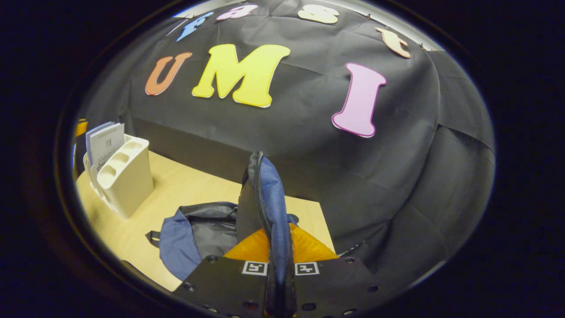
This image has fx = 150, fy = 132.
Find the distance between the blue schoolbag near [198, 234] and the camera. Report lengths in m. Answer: 0.280 metres.
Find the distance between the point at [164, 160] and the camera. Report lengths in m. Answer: 0.554 metres.
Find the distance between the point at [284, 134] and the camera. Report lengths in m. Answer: 0.484 metres.
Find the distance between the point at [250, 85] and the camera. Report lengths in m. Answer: 0.452 metres.
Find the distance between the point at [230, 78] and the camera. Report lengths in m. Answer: 0.448 metres.
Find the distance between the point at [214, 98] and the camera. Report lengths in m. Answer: 0.475 metres.
